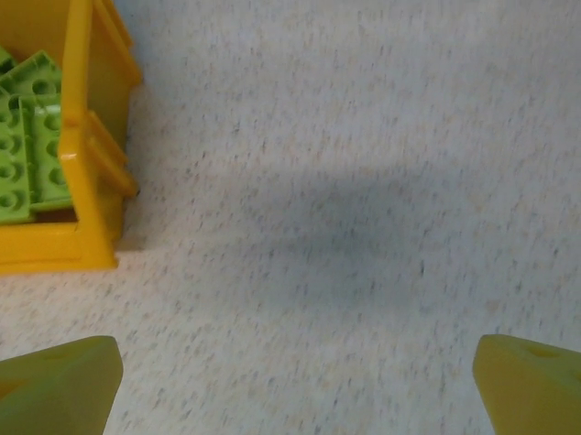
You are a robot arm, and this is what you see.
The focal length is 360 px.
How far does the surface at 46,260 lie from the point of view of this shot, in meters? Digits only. 0.183
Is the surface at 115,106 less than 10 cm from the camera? no
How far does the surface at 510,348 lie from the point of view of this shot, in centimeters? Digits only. 7.9
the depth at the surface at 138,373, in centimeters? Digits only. 19.7
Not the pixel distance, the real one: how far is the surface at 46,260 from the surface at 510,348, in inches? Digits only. 8.0
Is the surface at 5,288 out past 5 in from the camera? yes
